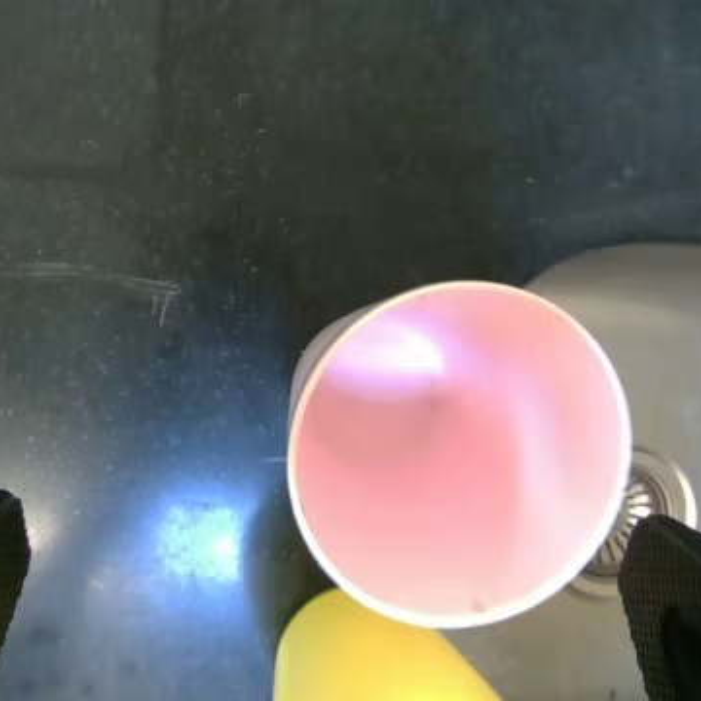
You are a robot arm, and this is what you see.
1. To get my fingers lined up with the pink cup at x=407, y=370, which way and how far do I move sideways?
right: 3 centimetres
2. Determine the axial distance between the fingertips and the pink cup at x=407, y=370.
about 12 centimetres
